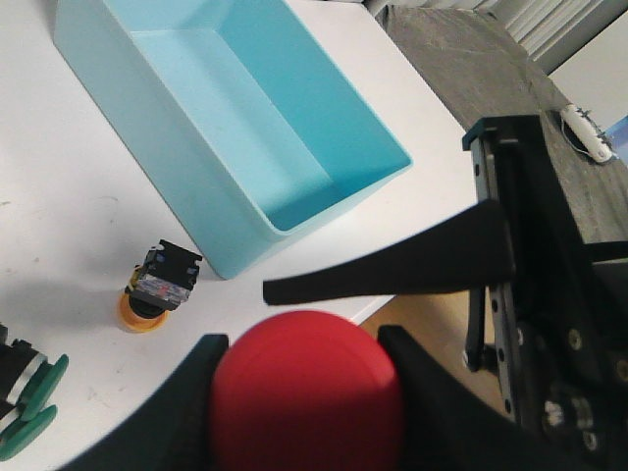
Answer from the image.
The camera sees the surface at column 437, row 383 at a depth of 0.082 m.
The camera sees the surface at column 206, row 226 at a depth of 0.410 m.
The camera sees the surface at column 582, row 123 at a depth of 1.190 m.
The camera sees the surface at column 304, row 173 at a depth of 0.574 m.
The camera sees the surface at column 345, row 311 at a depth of 0.499 m.
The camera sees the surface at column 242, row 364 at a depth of 0.086 m.
